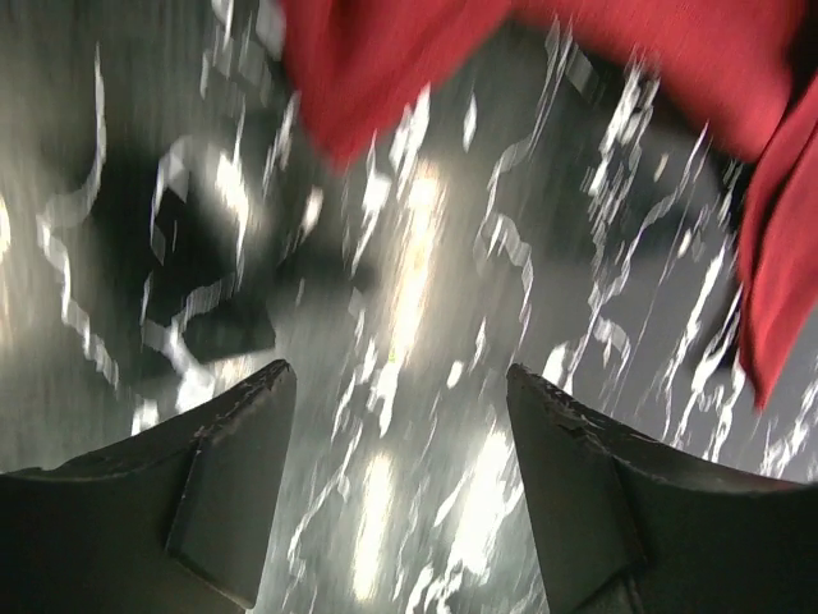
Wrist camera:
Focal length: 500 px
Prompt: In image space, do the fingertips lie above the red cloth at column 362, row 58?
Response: No

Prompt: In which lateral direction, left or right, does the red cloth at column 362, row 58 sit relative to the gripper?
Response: Left

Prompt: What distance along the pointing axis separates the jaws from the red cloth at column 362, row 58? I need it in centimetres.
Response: Approximately 4.9 cm

